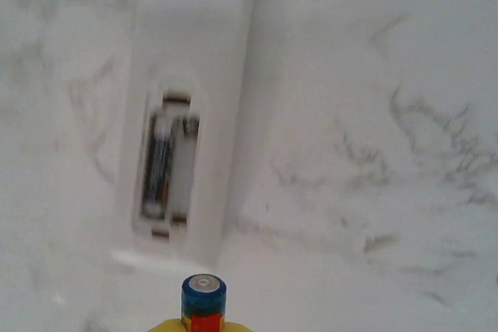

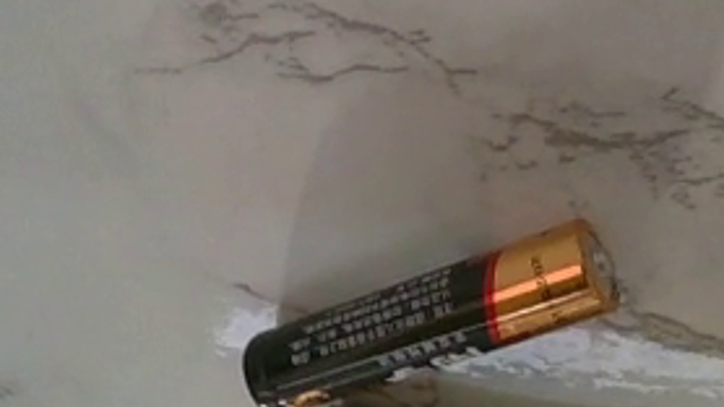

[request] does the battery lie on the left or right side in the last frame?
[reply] right
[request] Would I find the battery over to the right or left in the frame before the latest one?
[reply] left
